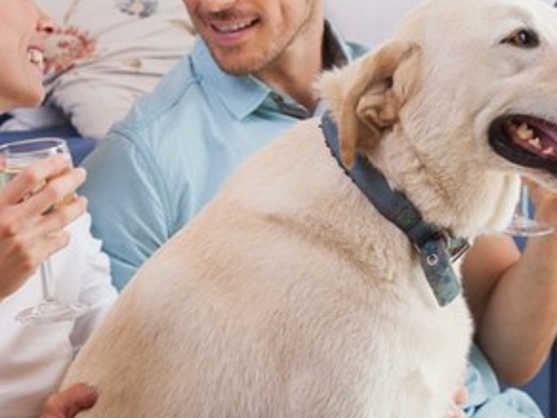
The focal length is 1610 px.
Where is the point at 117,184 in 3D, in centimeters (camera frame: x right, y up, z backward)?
(-19, 3, -191)

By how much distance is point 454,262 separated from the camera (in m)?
1.52

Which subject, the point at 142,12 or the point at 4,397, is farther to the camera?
the point at 142,12

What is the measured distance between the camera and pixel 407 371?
1433 mm

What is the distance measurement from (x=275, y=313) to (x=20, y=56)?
42 centimetres

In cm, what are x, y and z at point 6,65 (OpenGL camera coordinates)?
(-28, 15, -165)

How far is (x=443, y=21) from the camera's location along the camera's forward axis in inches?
57.9

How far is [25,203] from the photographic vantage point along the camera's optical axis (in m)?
1.35

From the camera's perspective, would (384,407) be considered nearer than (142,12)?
Yes

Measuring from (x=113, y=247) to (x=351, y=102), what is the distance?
0.56 meters

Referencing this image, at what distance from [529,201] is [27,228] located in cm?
107

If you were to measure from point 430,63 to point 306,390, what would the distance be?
1.04 feet

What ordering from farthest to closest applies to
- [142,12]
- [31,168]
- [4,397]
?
[142,12], [4,397], [31,168]

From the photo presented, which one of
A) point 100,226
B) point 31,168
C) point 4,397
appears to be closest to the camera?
point 31,168

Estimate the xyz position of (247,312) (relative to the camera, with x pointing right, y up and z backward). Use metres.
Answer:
(-0.03, -0.09, -1.45)

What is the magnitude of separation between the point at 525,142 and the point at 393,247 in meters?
0.15

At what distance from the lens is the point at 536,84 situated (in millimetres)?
1435

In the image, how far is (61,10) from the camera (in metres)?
2.75

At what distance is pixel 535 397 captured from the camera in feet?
7.66

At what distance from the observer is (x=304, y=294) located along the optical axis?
56.7 inches

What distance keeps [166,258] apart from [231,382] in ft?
0.51

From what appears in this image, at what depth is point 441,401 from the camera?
58.6 inches
